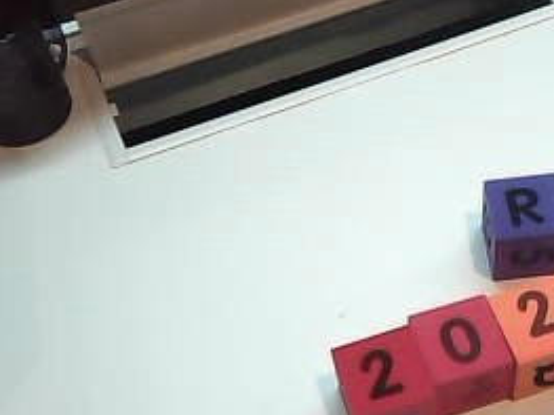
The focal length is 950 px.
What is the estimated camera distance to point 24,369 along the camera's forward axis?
2.148 ft

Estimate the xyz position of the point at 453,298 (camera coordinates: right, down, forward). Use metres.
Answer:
(0.119, 0.061, 0.636)

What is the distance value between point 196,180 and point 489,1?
0.296 metres

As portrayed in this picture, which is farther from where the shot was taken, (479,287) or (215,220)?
(215,220)

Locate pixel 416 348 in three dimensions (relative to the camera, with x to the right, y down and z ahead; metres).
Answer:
(0.082, 0.084, 0.562)

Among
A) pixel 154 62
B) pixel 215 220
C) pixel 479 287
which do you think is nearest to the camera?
pixel 479 287

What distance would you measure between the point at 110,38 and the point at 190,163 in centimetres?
13.3

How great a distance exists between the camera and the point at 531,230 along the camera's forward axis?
0.600 meters

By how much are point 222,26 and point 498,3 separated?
23.4 cm

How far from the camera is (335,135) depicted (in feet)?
2.423

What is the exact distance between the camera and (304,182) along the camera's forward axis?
2.347ft

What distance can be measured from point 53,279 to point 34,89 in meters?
0.149

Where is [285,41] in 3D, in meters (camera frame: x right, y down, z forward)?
(0.007, -0.139, 0.808)

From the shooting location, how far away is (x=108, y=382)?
2.094ft

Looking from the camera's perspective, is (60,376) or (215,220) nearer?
(60,376)

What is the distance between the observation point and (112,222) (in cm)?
71.7

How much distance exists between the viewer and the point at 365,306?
0.643 metres

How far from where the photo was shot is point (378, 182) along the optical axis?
2.314ft

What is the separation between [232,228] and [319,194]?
0.067 meters

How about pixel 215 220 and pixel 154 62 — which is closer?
pixel 215 220

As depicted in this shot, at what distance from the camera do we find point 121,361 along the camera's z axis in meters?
0.647

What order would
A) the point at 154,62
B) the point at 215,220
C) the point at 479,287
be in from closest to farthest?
the point at 479,287, the point at 215,220, the point at 154,62

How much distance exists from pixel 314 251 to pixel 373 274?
0.047 metres
